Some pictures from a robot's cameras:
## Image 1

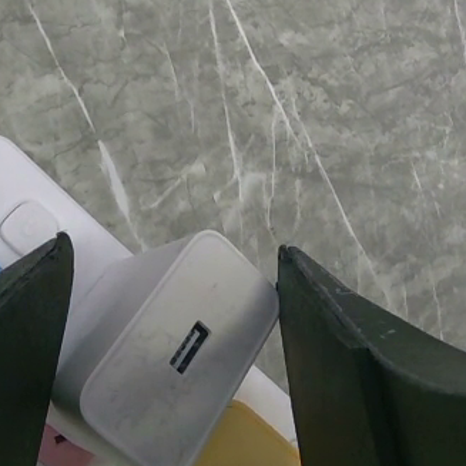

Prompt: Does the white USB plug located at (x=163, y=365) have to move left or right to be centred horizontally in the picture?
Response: Right

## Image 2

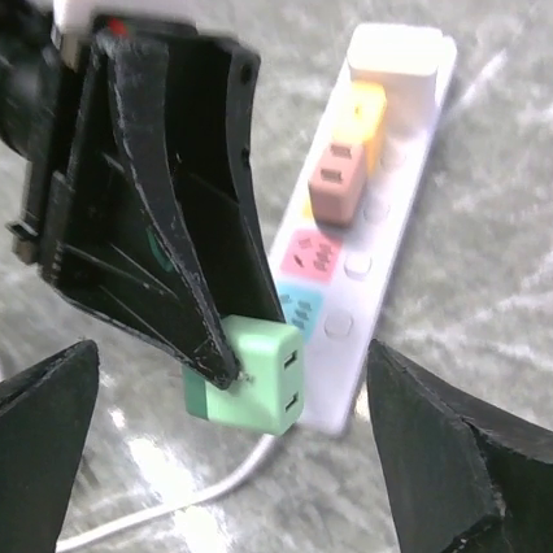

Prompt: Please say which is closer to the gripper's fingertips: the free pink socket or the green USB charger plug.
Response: The green USB charger plug

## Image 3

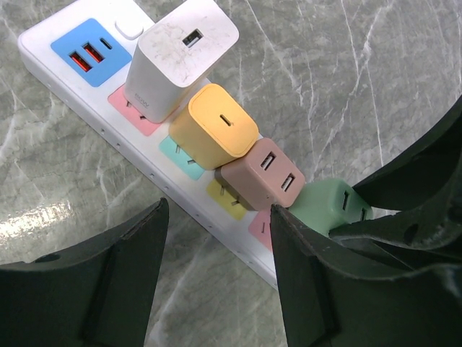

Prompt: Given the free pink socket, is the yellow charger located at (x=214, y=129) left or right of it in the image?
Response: Right

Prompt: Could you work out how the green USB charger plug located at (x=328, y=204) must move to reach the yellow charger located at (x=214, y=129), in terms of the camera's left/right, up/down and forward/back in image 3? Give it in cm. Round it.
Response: Left 6 cm; up 4 cm; back 0 cm

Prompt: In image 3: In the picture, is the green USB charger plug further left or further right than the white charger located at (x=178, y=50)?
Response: Right

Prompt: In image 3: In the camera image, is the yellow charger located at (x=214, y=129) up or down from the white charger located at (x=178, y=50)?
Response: Down

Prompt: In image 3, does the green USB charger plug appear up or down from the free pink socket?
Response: Down

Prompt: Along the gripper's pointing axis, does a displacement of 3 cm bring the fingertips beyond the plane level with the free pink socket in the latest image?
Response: No

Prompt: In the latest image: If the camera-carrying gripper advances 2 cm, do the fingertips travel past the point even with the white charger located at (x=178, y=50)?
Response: No

